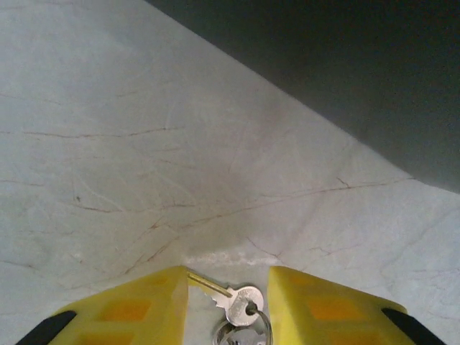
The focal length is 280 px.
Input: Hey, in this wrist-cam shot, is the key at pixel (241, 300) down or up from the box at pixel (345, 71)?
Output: down
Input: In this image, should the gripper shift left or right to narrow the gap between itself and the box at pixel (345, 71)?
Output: right
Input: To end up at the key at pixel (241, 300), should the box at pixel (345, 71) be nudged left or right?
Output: left
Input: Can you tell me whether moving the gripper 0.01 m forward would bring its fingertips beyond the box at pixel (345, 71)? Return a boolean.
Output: false
